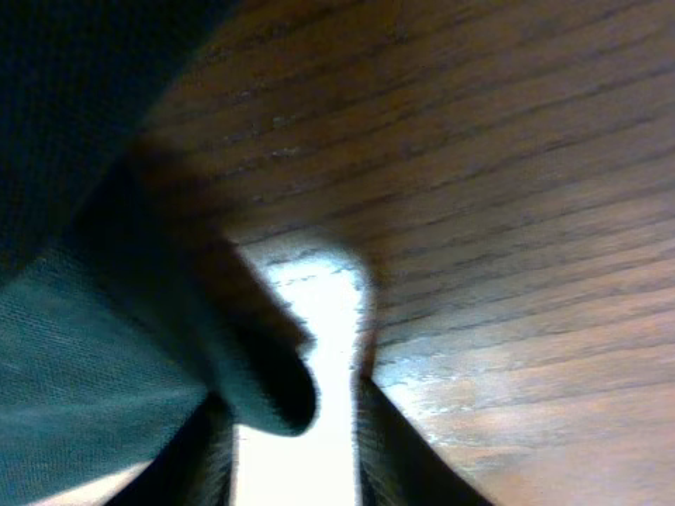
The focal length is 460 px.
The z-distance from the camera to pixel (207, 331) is 77 mm.
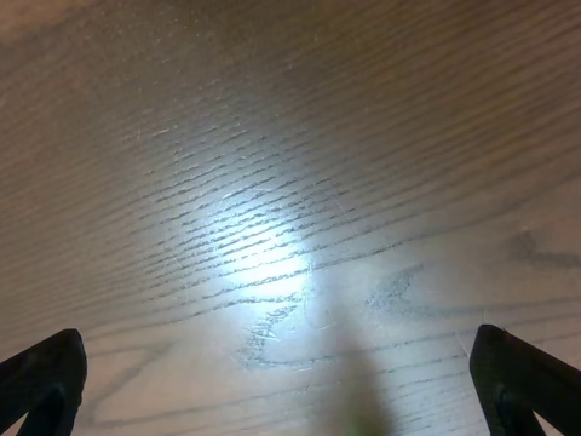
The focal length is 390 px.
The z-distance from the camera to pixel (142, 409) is 272 mm.
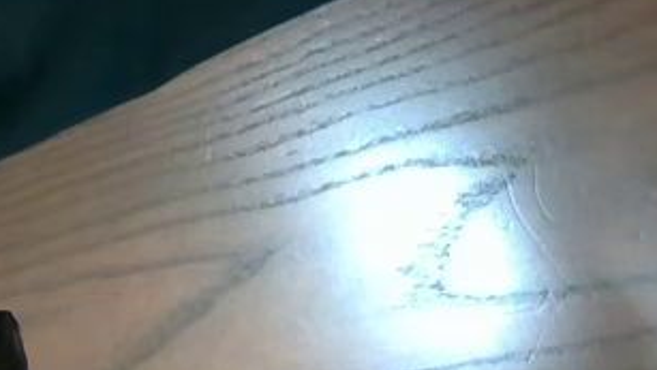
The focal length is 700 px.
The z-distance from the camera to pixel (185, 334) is 263 mm.
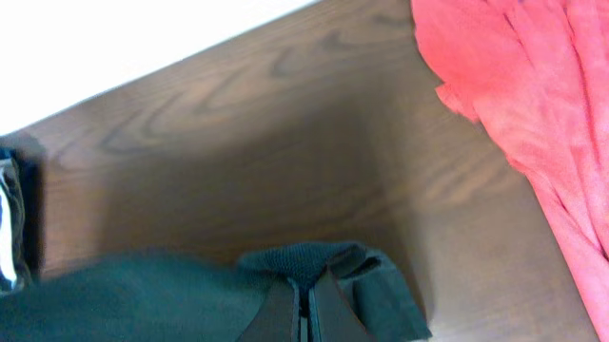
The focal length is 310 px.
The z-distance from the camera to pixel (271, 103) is 468 mm.
